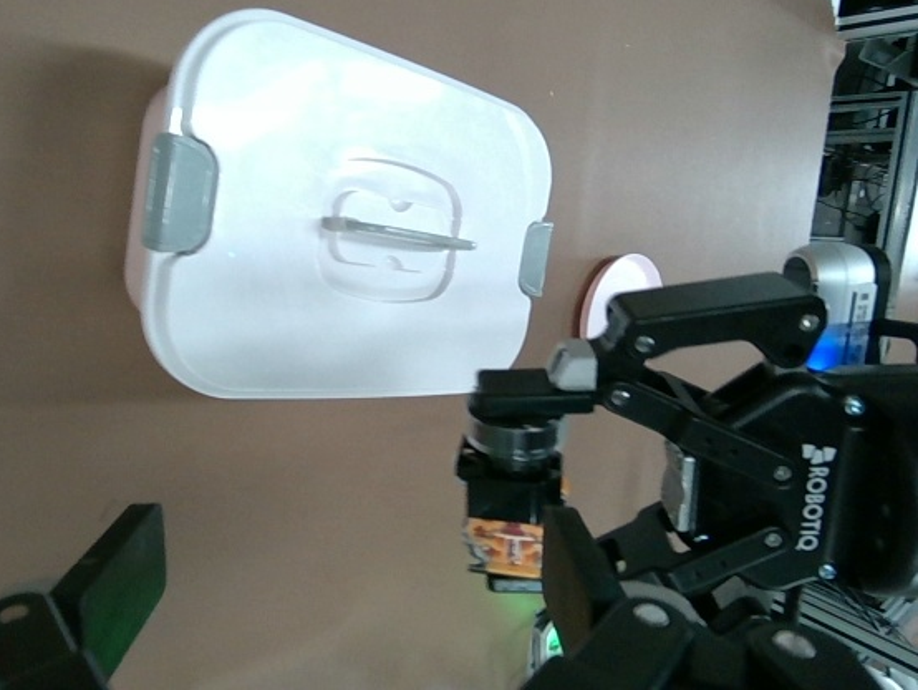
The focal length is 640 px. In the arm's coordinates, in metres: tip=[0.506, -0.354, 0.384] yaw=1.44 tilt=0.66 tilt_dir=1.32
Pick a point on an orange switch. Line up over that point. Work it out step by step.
Orange switch: pixel (506, 529)
Where the gripper would land: (56, 322)
Offset right in the image ~ 0.087 m
Offset up in the image ~ -0.038 m
Image right, in the arm's axes = (cos(yaw), sin(yaw)) = (cos(1.44), sin(1.44)) = (0.130, 0.991)
Image up, in the arm's axes = (-sin(yaw), cos(yaw)) = (-0.991, 0.130)
Move = offset right * image right + offset up * image up = 0.087 * (0.130, 0.991) + (-0.038) * (-0.991, 0.130) = (0.049, 0.081) m
Target = tip + move = (0.506, -0.354) + (0.049, 0.081) = (0.555, -0.273) m
Length of the move = sqrt(0.049**2 + 0.081**2) = 0.095 m
Lined up before the move (within 0.02 m)? 0.095 >= 0.02, so no
